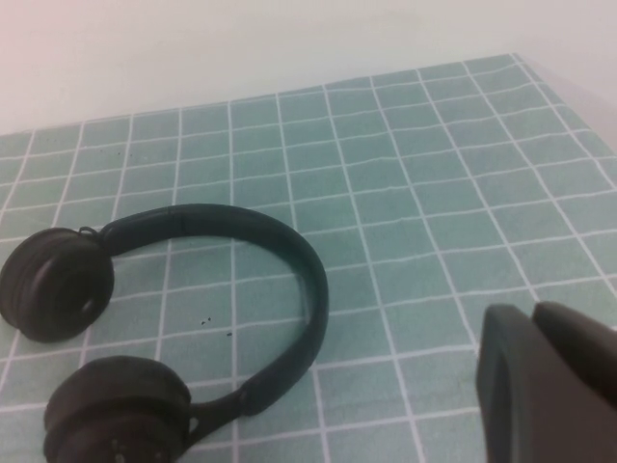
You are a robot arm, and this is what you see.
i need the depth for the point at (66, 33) Approximately 550 mm
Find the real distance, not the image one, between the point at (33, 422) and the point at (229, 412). Approximately 112 mm
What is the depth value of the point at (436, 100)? Approximately 584 mm
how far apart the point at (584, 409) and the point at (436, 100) Approximately 538 mm
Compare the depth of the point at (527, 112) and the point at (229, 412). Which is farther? The point at (527, 112)
